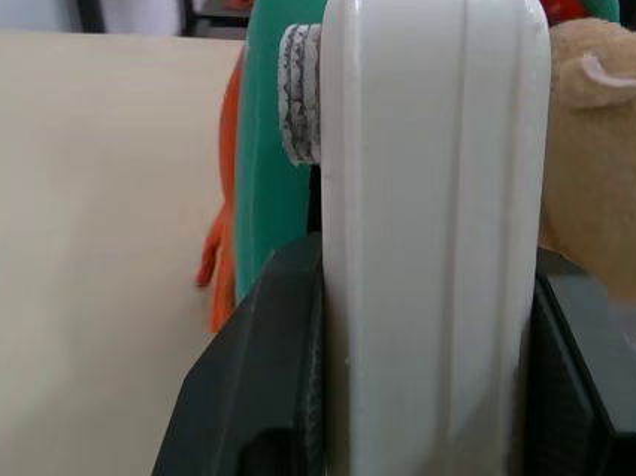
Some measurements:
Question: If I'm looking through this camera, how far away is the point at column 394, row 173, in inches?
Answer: Roughly 2.7 inches.

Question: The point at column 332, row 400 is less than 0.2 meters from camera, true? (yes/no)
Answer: yes

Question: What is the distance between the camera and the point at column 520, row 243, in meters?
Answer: 0.067 meters from the camera.

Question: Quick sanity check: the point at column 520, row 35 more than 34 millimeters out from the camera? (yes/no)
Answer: yes

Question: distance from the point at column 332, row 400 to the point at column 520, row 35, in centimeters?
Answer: 5.0 centimeters

